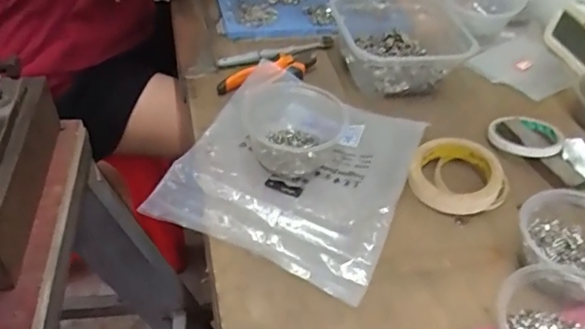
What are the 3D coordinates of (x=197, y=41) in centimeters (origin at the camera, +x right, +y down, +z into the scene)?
(-13.5, -17.5, 72.9)

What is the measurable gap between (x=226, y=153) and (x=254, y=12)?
0.293m

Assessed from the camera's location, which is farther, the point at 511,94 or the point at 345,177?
the point at 511,94

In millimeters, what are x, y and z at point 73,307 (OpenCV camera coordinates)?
(-429, 280, 999)

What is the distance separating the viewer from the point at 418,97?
697mm

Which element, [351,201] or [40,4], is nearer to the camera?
[351,201]

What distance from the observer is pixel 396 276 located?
488 mm

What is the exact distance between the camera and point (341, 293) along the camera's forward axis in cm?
46.8

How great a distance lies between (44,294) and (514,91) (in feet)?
2.037

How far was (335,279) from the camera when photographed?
47.8cm

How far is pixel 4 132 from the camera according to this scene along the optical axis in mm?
494

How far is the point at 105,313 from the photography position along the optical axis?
1.026m

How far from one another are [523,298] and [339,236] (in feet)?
0.585

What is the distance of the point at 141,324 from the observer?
43.59 inches

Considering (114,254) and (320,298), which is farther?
(114,254)

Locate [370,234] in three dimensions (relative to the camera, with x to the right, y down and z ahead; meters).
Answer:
(0.077, 0.070, 0.508)

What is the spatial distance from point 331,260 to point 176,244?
0.925m

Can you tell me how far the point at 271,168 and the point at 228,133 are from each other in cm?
7.1

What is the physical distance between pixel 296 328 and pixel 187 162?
0.725ft

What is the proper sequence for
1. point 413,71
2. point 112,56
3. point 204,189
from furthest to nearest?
1. point 112,56
2. point 413,71
3. point 204,189

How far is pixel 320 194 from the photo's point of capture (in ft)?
1.815

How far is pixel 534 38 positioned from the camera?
81.9 centimetres

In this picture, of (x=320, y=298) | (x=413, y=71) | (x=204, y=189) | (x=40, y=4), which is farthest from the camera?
(x=40, y=4)
